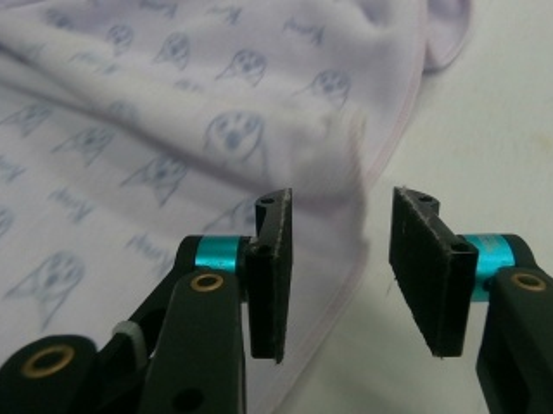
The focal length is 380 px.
1. hey which is further back, the cloth seen at 111,111 or point 69,314
cloth seen at 111,111
2. Compute the depth of point 508,202 in camera coordinates. (in cm) Just the number.
13.8
3. Need depth of point 453,159 from the camera. (in cm) Just the number.
15.5
